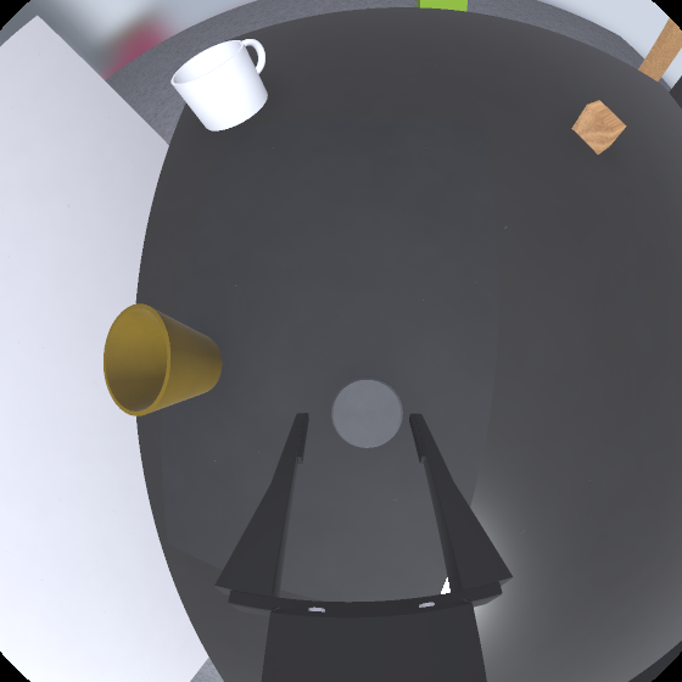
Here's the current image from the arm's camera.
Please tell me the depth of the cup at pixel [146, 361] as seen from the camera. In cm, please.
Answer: I'd say 19.5 centimeters.
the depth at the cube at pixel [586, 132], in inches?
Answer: Roughly 7.1 inches.
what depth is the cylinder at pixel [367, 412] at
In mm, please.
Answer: Its depth is about 182 millimeters.
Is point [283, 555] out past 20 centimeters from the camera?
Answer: No
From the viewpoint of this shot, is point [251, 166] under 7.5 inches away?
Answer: No
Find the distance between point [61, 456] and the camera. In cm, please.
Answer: 29.1 centimeters, roughly.
